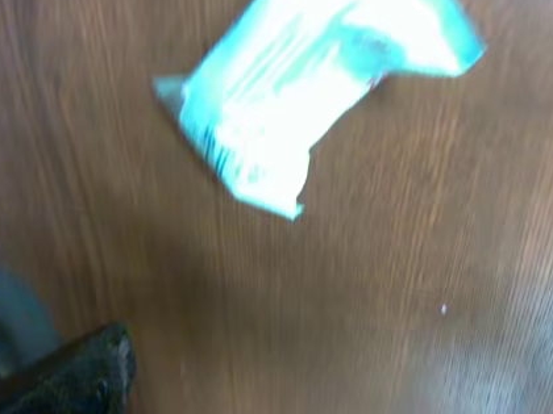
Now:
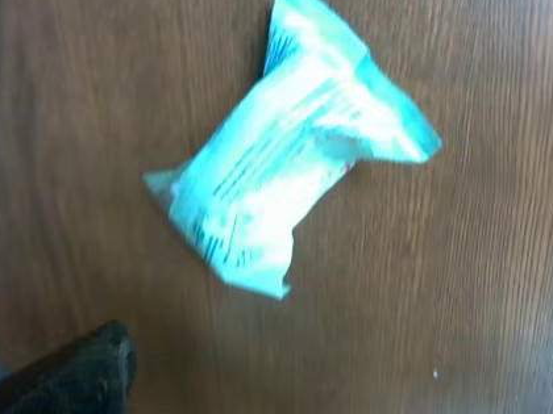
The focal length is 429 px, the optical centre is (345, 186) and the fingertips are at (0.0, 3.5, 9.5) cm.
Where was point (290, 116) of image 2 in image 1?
[317, 9]
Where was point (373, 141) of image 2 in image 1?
[405, 48]
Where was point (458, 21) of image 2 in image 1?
out of view
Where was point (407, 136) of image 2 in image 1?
[446, 41]
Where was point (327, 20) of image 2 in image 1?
out of view
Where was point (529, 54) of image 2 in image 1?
out of view
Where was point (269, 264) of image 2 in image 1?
[282, 185]
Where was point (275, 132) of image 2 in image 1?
[299, 29]
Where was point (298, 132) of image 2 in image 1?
[324, 31]
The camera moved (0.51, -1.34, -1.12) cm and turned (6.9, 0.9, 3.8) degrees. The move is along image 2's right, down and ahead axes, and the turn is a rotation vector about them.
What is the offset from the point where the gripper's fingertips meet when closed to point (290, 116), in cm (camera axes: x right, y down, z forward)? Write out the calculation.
In image 1: (317, 9)
Lens distortion: small
Without the rotation = (317, 9) rotated by (-6.9, -0.9, -3.8) degrees = (302, 69)
Shift in y = 69 - 116 = -47 px
Pixels from centre = 69 - 186 = -117 px
Depth = (focal length · move down - pixels from centre · move ahead) / shift = (429 · (-1.34) - (-117) · (-1.12)) / (-47) = (-574.86 - 131.04) / (-47) = -705.9 / (-47) = 15.0 cm
Right of the camera = (x - centre x) · depth / focal length = (290 - 345) · 15.0 / 429 = -1.9 cm
Down from the camera = (y - centre y) · depth / focal length = (116 - 186) · 15.0 / 429 = -2.4 cm
From the fingertips = (right, down, depth) - fingertips = (-1.9, -2.4, 15.0) - (0.0, 3.5, 9.5) = (-1.9, -5.9, 5.5) cm
Would closing now pinch that exact spot? no
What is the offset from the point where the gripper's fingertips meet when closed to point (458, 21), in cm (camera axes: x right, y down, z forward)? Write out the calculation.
In image 1: out of view, so can't triangulate
Depth ≈ 17.3 cm
Right of the camera = (x - centre x) · depth / focal length = (458 - 345) · 17.3 / 429 = 4.6 cm
Down from the camera = (y - centre y) · depth / focal length = (21 - 186) · 17.3 / 429 = -6.7 cm
From the fingertips = (right, down, depth) - fingertips = (4.6, -6.7, 17.3) - (0.0, 3.5, 9.5) = (4.6, -10.2, 7.8) cm
Would closing now pinch that exact spot? no
